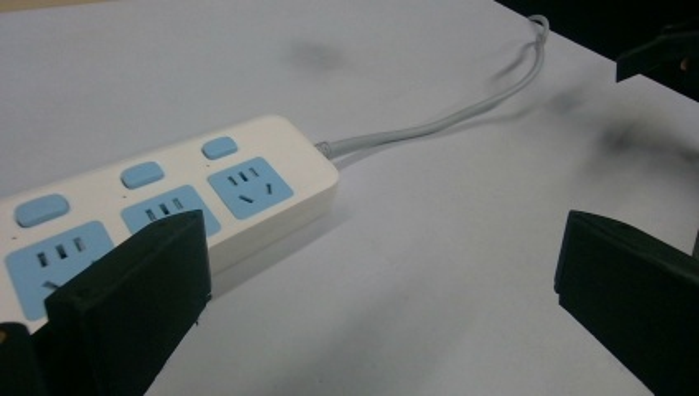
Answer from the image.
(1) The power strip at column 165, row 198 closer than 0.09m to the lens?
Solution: No.
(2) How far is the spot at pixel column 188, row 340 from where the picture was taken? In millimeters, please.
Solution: 163mm.
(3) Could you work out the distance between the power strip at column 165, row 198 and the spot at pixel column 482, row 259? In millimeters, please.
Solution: 187mm.
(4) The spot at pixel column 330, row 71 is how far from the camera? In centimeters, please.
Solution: 33.1cm.
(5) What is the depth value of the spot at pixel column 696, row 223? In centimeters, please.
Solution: 29.9cm.
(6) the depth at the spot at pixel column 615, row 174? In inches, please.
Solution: 12.6in.
